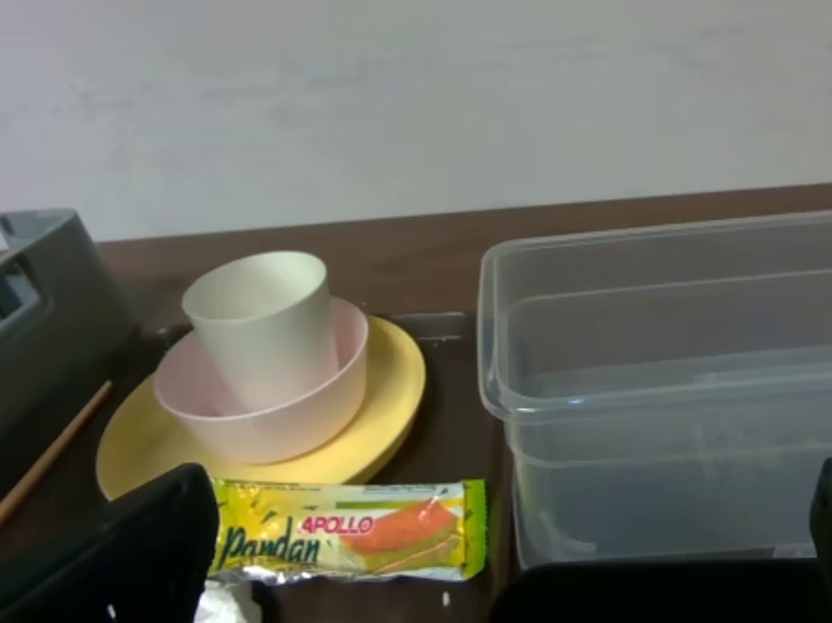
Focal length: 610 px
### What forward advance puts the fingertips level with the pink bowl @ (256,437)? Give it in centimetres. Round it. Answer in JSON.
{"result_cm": 18}

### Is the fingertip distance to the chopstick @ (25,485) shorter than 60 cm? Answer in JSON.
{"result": true}

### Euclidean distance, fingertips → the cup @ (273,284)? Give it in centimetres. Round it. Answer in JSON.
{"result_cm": 29}

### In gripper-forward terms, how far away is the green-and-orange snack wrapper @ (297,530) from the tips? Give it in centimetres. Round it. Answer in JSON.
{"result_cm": 13}

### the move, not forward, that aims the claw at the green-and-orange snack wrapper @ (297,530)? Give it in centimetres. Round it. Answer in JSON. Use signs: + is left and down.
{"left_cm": 9, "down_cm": 14}

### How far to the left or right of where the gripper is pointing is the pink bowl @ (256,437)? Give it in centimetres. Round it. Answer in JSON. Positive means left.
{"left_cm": 13}

